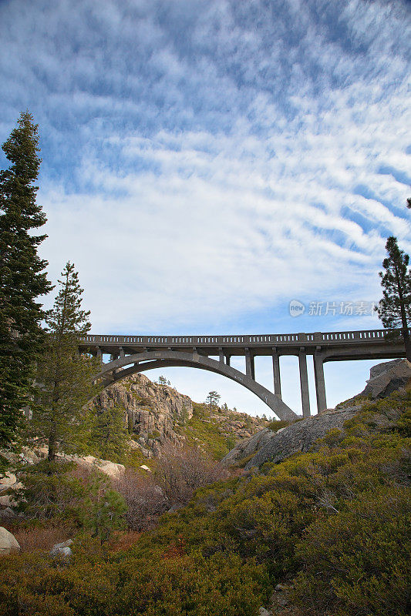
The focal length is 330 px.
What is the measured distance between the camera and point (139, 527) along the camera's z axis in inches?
476

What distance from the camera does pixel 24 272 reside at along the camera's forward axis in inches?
572

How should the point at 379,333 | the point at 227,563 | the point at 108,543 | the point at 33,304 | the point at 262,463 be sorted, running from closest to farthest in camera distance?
the point at 227,563 → the point at 108,543 → the point at 262,463 → the point at 33,304 → the point at 379,333

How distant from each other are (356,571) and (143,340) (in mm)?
25310

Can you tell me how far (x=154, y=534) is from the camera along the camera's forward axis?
8758mm

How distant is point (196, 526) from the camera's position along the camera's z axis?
26.7 feet

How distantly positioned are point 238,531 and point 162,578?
2052 mm

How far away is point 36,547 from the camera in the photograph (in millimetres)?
10164

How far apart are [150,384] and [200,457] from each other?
5092 cm

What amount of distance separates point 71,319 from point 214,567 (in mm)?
14066

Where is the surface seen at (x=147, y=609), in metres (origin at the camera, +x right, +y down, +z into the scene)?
(-0.86, 4.49, 4.92)

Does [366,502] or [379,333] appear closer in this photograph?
[366,502]

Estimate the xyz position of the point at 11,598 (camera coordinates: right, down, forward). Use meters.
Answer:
(-3.27, 4.90, 5.57)

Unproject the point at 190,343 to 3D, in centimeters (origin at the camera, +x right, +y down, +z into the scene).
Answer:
(-128, 298, 2745)

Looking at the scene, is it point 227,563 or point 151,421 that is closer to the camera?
point 227,563

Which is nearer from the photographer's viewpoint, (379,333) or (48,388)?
(48,388)

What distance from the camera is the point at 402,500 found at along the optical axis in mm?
4809

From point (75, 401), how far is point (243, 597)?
42.8 feet

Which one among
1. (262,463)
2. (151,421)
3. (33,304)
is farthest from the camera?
(151,421)

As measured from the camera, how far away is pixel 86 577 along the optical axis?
19.7 feet

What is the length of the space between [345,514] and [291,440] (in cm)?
711

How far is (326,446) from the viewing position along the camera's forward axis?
9.51 m

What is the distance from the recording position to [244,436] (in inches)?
2279
